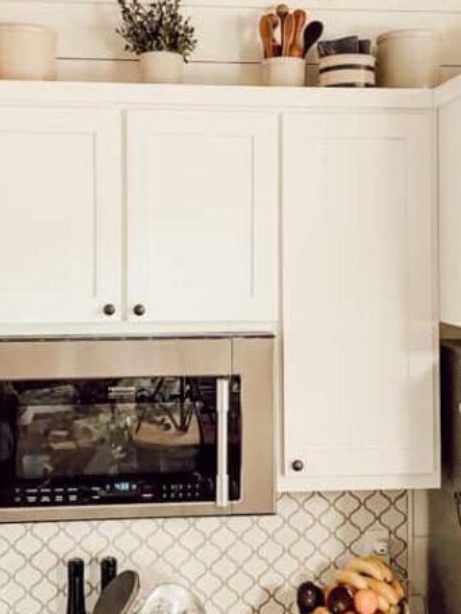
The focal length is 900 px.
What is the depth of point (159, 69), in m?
2.207
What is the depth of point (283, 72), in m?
2.270
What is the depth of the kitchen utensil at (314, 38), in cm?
234.6
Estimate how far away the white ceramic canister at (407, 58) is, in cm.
232.4
